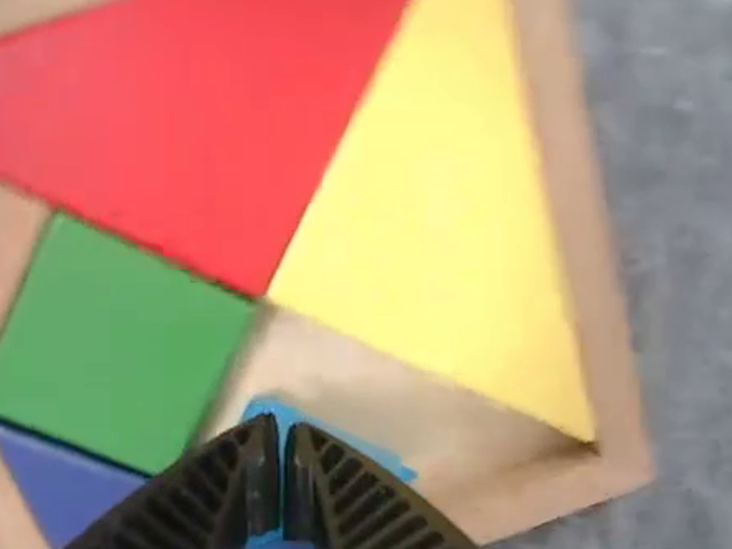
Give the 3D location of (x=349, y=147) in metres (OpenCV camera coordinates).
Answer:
(-0.003, -0.022, 0.129)

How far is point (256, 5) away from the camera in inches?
4.77

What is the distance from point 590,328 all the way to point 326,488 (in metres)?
0.063

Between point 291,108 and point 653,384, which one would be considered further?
point 653,384

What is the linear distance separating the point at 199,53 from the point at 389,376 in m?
0.067

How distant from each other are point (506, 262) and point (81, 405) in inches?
3.20

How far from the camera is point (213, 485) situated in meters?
0.109

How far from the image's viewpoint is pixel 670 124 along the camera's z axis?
0.142 metres

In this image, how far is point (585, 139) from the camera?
13.5 cm

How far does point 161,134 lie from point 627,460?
11.1cm

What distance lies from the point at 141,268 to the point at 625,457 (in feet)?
0.339

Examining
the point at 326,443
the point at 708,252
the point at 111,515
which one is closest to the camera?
the point at 111,515

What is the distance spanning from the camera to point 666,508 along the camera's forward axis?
0.523 feet

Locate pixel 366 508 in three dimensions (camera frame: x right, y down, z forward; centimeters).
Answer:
(0.0, 3.5, 10.8)

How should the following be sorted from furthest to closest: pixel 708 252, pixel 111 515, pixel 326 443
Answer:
pixel 708 252
pixel 326 443
pixel 111 515

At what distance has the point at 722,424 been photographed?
0.517 feet

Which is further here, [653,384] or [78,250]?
[653,384]

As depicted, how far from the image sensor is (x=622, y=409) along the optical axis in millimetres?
150

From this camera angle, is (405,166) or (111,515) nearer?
(111,515)

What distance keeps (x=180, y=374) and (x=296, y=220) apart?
3.5 centimetres

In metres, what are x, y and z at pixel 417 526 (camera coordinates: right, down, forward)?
(0.007, 0.036, 0.104)

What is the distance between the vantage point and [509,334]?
0.143 meters

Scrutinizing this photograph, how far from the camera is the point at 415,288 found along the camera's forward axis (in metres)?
0.137
